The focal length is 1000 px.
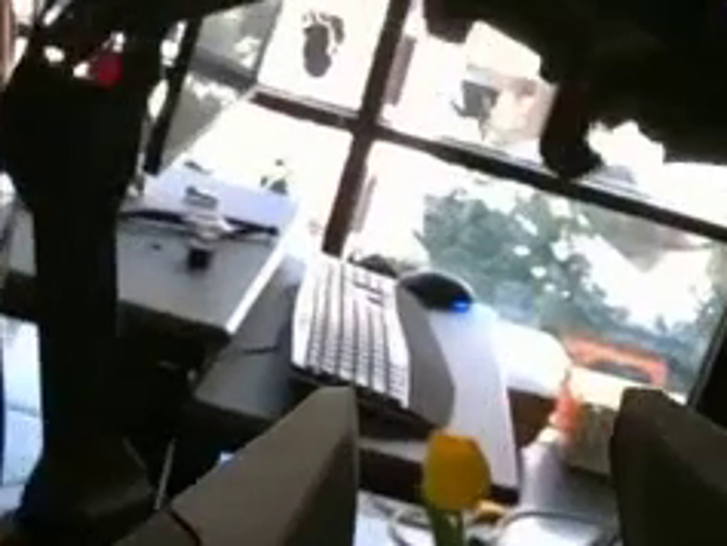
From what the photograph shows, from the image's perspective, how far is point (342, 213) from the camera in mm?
2945

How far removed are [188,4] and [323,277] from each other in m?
0.731

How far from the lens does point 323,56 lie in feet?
9.190

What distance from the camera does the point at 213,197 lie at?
126.0 cm

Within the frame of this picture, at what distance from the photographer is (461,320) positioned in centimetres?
132.9

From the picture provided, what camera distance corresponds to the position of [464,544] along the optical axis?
0.495 metres

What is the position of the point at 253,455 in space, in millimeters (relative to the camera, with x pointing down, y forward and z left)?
(16, 89, 10)

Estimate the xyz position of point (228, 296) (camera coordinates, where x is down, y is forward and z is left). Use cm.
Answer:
(2.3, 102.3, 13.7)

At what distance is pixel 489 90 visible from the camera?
276.9 centimetres

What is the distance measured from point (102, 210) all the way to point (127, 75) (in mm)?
81

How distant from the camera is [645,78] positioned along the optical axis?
37.0 centimetres

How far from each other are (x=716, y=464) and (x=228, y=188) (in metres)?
1.256

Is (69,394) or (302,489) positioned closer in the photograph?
(302,489)

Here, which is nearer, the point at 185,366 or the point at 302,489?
the point at 302,489

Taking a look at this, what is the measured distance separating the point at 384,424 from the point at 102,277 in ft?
1.562

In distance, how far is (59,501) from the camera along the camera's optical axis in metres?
0.617

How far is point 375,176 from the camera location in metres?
2.912

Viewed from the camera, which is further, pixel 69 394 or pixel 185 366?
pixel 185 366

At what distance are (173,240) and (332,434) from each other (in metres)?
1.047

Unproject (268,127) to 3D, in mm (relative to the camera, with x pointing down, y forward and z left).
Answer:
(-422, 2886, 273)

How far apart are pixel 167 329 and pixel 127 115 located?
0.394 metres

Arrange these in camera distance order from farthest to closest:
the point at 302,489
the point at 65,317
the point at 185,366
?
the point at 185,366 → the point at 65,317 → the point at 302,489

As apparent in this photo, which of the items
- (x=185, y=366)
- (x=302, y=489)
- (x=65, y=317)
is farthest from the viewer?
(x=185, y=366)
